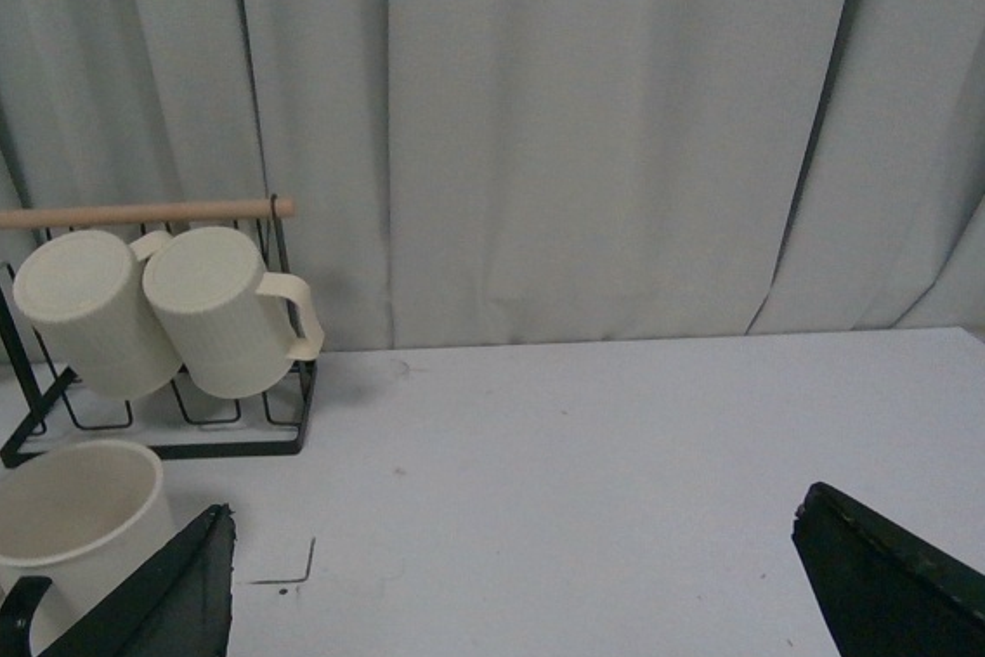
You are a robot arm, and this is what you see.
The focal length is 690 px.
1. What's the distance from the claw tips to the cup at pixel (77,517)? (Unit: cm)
around 37.9 centimeters
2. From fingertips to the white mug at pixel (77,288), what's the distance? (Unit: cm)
around 39.7 centimeters
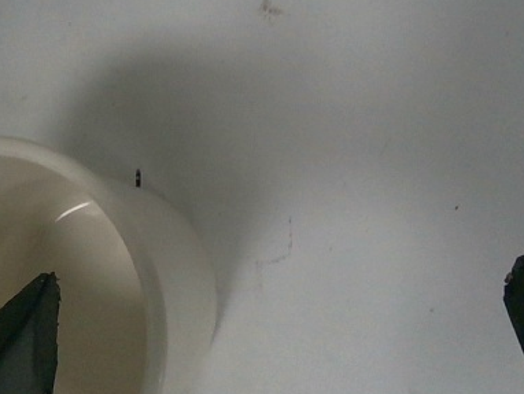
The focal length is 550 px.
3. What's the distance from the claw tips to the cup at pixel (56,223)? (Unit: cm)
around 13.8 centimeters
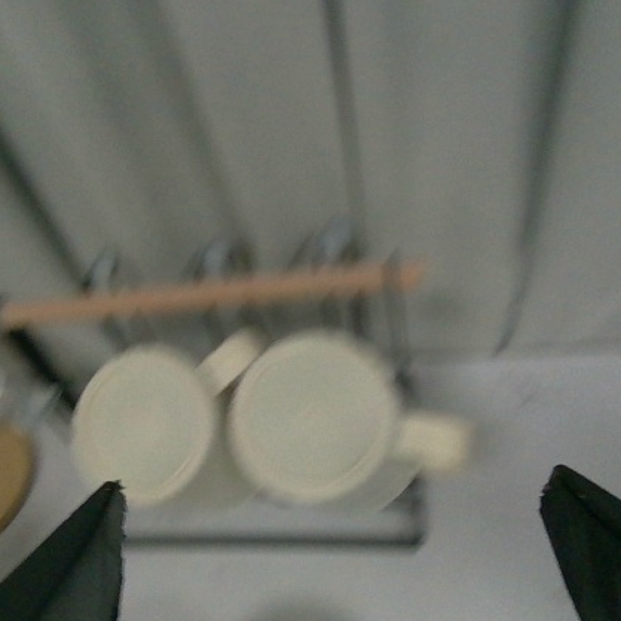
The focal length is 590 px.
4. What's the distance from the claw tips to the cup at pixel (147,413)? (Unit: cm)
around 17.9 centimeters
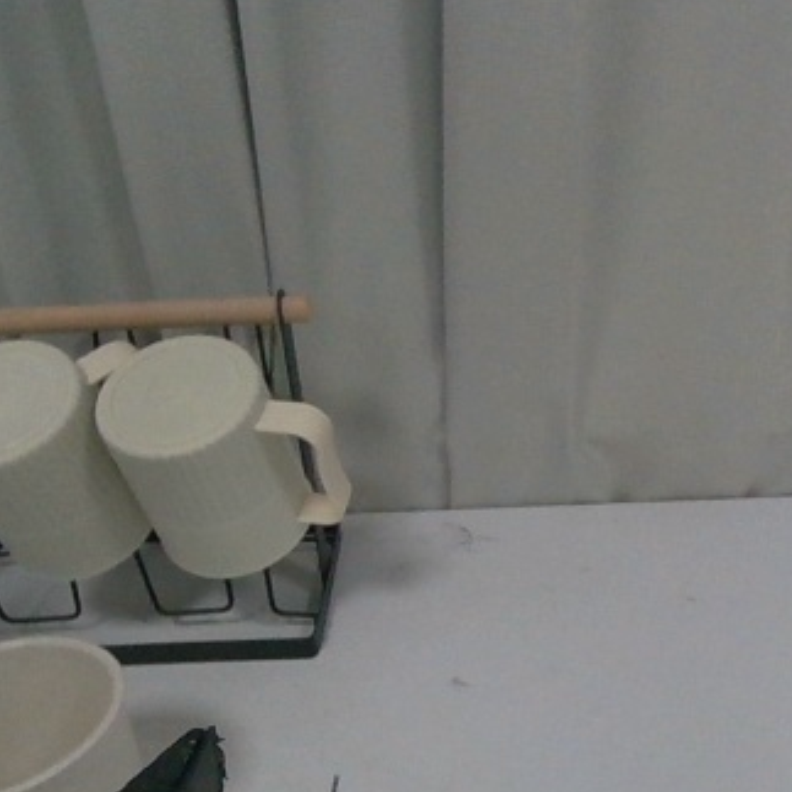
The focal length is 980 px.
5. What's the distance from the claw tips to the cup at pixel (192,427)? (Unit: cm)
around 35.4 centimeters
